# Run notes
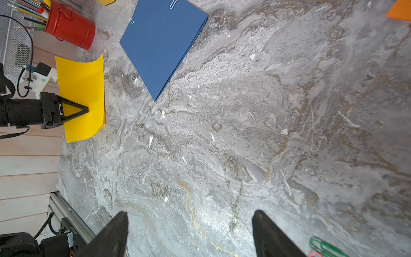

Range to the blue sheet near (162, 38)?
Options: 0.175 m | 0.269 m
0.269 m
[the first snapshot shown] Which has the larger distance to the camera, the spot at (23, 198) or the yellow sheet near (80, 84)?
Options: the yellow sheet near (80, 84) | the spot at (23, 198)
the spot at (23, 198)
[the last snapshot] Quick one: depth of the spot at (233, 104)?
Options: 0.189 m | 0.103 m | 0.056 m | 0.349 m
0.189 m
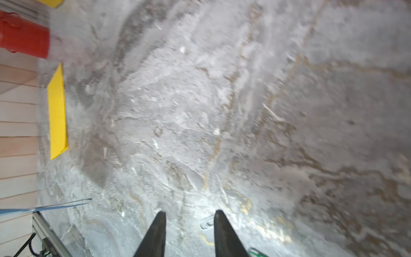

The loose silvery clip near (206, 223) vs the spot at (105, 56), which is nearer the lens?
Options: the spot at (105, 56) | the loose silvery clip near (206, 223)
the loose silvery clip near (206, 223)
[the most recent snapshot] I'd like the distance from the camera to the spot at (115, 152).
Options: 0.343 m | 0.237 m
0.237 m
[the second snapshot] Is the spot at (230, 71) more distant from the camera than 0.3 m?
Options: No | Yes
No
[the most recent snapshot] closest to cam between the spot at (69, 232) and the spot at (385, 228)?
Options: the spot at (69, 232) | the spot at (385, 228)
the spot at (385, 228)
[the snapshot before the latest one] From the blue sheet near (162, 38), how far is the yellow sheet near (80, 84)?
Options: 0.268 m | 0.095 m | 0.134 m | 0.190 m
0.268 m
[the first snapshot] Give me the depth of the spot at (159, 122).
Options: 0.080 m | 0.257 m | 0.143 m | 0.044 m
0.257 m
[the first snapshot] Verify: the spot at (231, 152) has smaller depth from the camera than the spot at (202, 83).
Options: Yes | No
Yes
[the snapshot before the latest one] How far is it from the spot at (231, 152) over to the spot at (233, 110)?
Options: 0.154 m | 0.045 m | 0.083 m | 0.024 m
0.045 m
